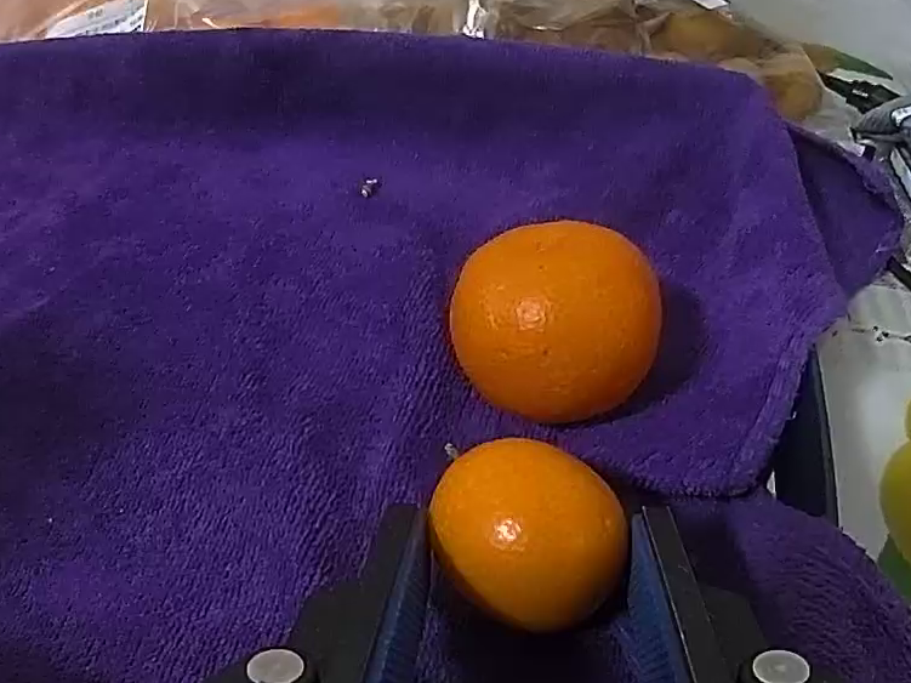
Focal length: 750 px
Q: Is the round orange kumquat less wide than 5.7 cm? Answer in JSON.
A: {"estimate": true}
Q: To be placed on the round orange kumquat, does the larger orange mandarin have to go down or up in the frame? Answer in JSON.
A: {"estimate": "down"}
